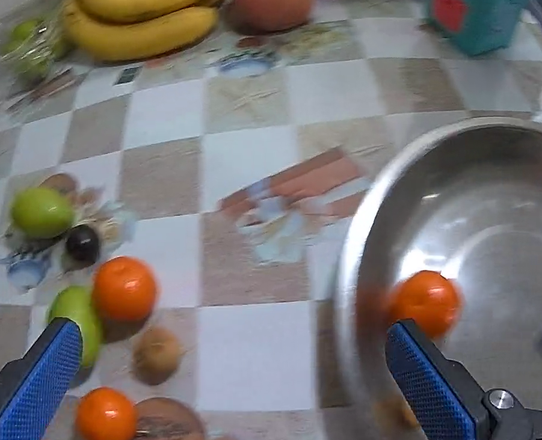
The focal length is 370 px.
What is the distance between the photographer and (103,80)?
1.016ft

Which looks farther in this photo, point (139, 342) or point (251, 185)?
point (251, 185)

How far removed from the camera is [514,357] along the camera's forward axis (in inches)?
6.70

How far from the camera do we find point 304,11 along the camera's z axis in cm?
28.2

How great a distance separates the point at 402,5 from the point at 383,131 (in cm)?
17.1

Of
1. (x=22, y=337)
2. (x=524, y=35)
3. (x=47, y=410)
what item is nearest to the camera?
(x=47, y=410)

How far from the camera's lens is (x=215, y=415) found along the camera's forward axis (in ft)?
0.600

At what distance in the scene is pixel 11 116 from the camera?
1.040 ft

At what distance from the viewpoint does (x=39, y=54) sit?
0.308 m

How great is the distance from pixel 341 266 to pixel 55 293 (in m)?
0.197

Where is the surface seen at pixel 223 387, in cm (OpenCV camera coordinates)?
(-2.5, 9.4, 19.0)

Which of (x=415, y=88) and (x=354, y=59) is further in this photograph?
(x=354, y=59)

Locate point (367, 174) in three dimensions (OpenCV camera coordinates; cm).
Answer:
(6.3, -2.9, 23.1)

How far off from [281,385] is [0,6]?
0.566 m

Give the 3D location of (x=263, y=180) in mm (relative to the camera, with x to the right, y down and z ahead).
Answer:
(-5, -26, 239)

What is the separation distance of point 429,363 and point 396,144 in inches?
7.06

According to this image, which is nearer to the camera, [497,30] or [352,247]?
[352,247]

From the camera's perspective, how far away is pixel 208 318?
0.682 ft

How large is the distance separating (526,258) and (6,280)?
1.238ft

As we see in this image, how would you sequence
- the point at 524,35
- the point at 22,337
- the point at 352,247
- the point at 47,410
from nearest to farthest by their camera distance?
1. the point at 47,410
2. the point at 352,247
3. the point at 22,337
4. the point at 524,35

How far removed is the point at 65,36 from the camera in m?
0.326

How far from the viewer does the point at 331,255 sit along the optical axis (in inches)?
8.39

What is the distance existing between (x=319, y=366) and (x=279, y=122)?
6.47 inches
